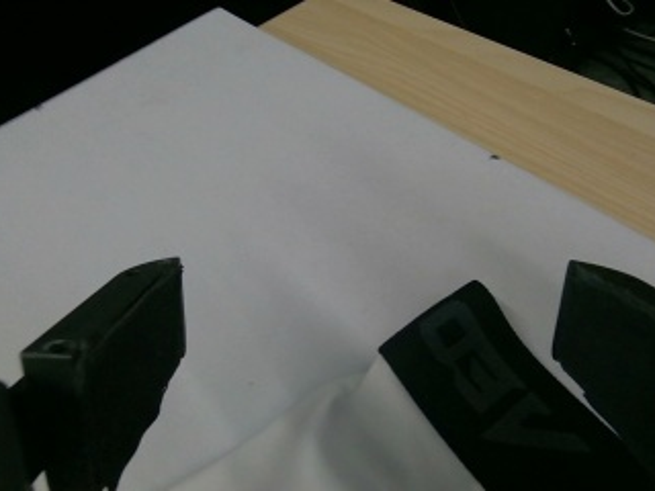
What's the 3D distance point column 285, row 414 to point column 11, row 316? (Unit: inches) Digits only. 4.5
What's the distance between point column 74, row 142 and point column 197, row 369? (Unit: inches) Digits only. 5.7
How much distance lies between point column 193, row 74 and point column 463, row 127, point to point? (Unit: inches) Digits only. 5.7
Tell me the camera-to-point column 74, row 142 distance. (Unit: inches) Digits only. 8.6
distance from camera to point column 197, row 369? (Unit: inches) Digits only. 5.6
